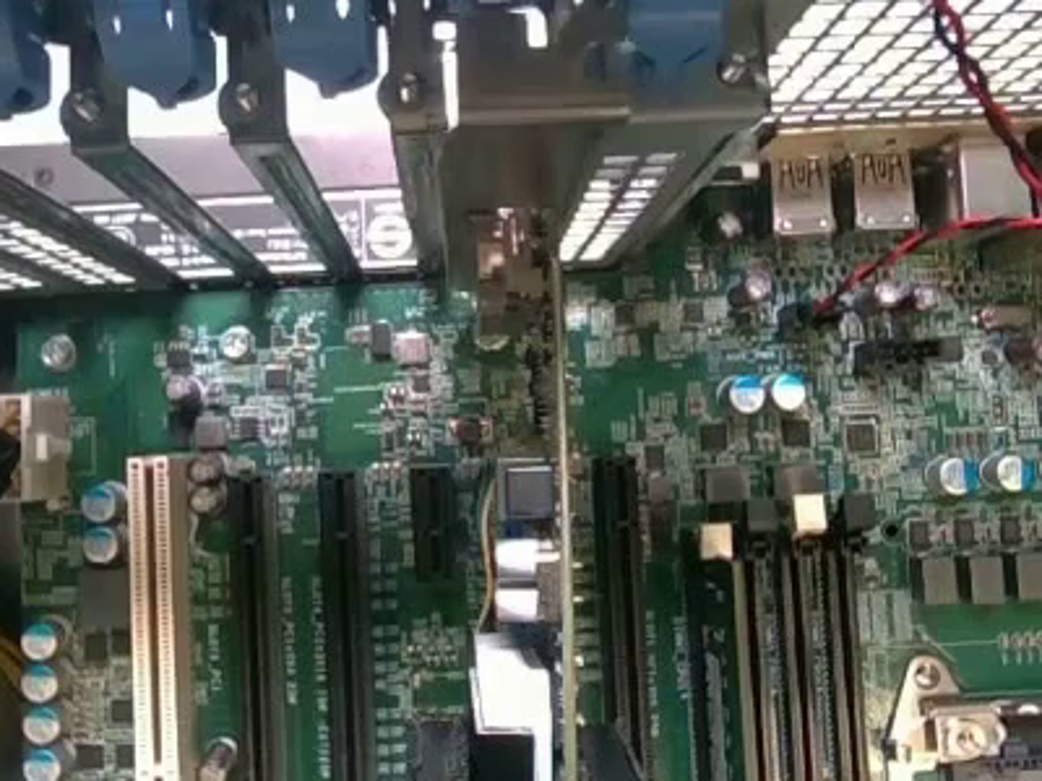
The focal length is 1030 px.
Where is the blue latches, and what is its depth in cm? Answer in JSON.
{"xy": [311, 3], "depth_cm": 11.7}
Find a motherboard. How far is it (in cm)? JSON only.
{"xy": [389, 407], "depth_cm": 23.5}
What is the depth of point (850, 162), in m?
0.221
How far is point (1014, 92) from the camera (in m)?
0.189
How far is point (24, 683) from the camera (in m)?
0.225
